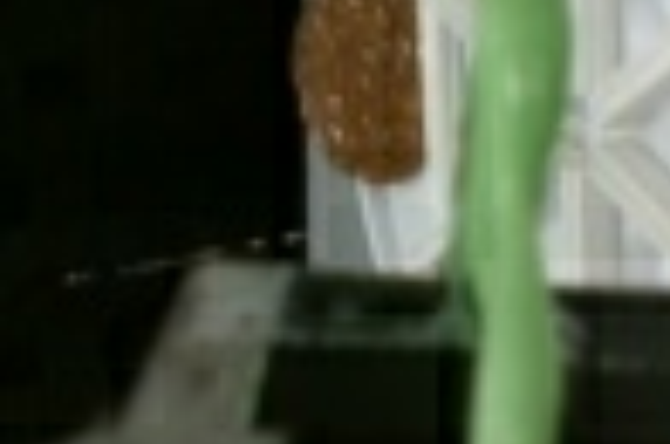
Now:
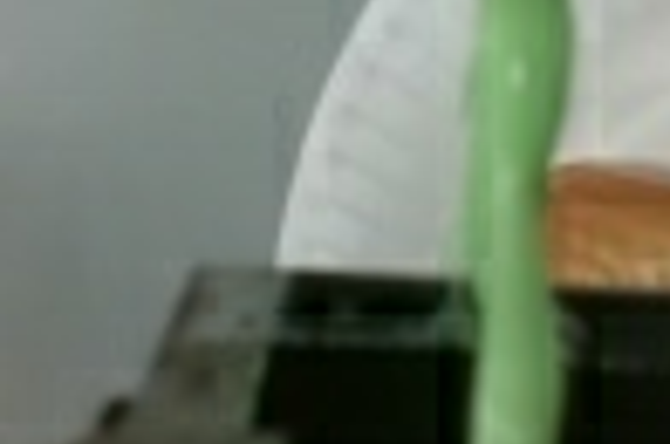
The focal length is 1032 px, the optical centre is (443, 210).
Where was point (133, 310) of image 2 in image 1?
out of view
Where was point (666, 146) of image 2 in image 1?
out of view
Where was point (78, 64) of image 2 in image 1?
out of view
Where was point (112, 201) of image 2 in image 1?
out of view
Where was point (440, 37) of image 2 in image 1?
out of view
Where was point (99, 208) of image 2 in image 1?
out of view
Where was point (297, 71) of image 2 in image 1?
out of view
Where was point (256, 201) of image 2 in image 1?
out of view
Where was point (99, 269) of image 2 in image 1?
out of view
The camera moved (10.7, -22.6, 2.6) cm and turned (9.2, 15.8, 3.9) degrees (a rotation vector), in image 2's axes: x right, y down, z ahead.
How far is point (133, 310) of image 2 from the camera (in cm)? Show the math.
Match in image 1: out of view, so can't triangulate
Depth ≈ 27.2 cm
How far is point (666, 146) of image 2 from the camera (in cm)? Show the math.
Match in image 1: out of view, so can't triangulate
Depth ≈ 15.7 cm
